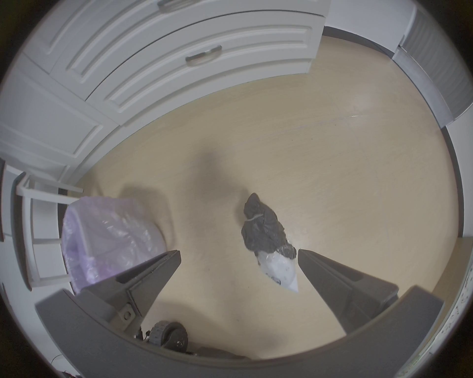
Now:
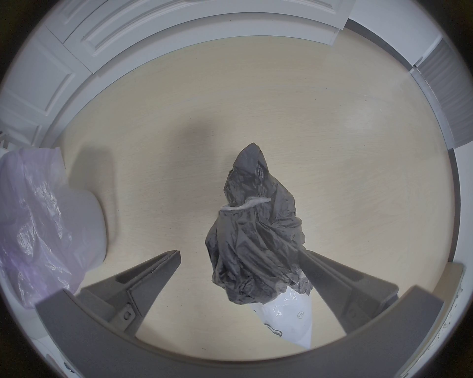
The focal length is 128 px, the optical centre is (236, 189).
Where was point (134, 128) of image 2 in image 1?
[175, 174]
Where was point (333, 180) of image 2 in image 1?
[305, 195]
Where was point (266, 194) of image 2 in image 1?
[261, 212]
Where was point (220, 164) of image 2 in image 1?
[238, 195]
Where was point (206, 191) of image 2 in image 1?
[232, 211]
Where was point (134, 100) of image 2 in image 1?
[167, 151]
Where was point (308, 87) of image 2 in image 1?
[287, 131]
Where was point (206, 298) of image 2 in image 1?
[238, 274]
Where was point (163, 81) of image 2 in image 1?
[186, 136]
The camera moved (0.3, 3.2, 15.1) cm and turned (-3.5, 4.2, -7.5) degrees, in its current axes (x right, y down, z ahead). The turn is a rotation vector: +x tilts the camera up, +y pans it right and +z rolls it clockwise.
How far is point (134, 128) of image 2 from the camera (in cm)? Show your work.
Match in image 1: (175, 174)
Lens distortion: too large to triangulate
Depth ≈ 20.5 cm
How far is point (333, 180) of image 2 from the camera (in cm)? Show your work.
Match in image 1: (305, 195)
Lens distortion: too large to triangulate
Depth ≈ 17.2 cm
